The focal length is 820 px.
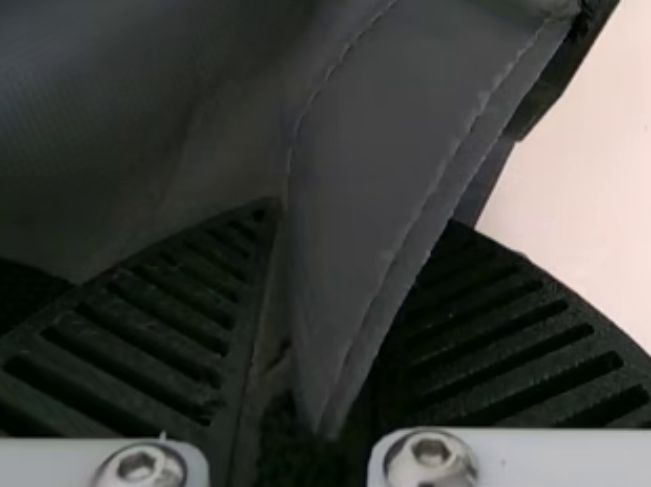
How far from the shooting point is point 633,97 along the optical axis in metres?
0.473

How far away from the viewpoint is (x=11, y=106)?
0.980ft

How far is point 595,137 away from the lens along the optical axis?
17.95 inches

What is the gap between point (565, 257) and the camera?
428 millimetres

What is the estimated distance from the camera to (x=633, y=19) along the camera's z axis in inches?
19.34

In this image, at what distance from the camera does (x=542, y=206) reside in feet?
1.415

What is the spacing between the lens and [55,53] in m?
0.311

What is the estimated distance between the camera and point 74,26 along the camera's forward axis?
31.4 cm
